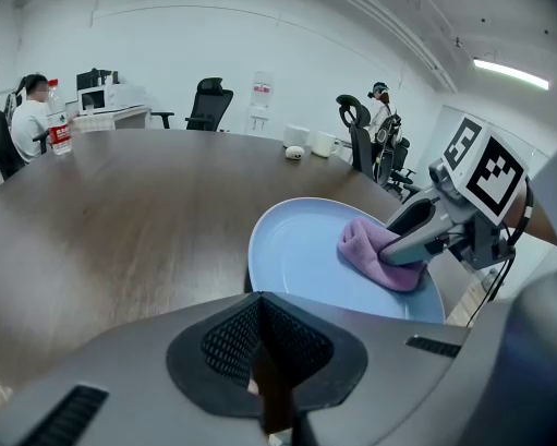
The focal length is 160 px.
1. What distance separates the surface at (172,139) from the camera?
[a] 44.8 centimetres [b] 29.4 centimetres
a
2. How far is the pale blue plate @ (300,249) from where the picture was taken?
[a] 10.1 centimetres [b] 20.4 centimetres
b
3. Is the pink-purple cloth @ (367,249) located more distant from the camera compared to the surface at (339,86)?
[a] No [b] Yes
a
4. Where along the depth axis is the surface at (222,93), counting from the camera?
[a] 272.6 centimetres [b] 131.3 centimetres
b
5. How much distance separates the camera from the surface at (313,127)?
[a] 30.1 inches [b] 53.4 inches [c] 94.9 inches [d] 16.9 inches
c
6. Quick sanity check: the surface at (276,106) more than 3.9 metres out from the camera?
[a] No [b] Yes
a
